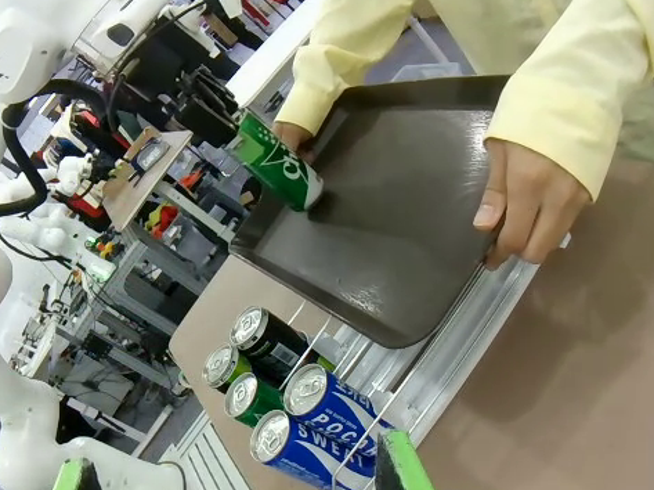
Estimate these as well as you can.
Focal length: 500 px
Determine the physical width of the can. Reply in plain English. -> A grasp on the can requires a jaw opening of about 5.0cm.
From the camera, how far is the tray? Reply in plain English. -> The tray sits 48.3cm from the camera.
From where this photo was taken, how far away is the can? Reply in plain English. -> The camera is separated from the can by 53.8cm.
